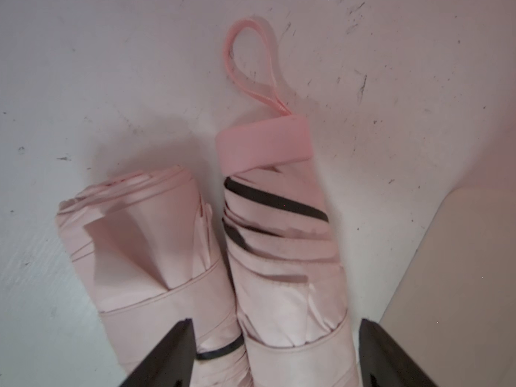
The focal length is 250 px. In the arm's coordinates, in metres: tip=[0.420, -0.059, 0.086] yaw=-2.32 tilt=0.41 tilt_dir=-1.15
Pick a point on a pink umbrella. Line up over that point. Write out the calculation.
Pink umbrella: at (282, 246)
Where the gripper would land: (264, 295)
Offset right in the image ≈ 0.009 m
Offset up in the image ≈ 0.024 m
Image right, in the arm's axes = (cos(yaw), sin(yaw)) = (cos(-2.32), sin(-2.32)) = (-0.681, -0.732)
Image up, in the arm's axes = (-sin(yaw), cos(yaw)) = (0.732, -0.681)
Move = offset right · image right + offset up · image up = 0.009 · (-0.681, -0.732) + 0.024 · (0.732, -0.681) = (0.011, -0.023) m
Target = tip + move = (0.420, -0.059) + (0.011, -0.023) = (0.431, -0.082) m
Length of the move = √(0.011² + (-0.023)²) = 0.025 m
Lined up before moving (within 0.02 m)? 0.025 ≥ 0.02, so no
